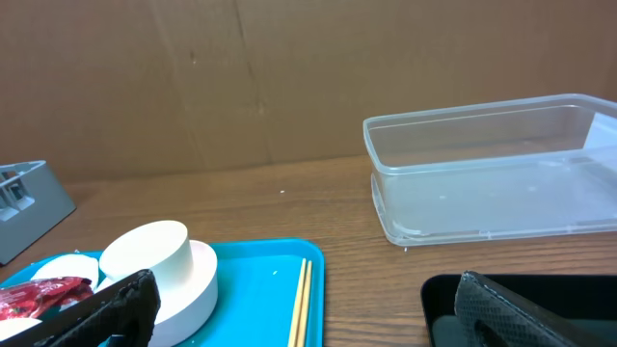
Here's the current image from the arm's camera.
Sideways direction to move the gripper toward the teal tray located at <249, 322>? left
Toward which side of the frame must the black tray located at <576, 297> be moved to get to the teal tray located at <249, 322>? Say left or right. left
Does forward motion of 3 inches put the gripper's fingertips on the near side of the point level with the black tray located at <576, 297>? yes
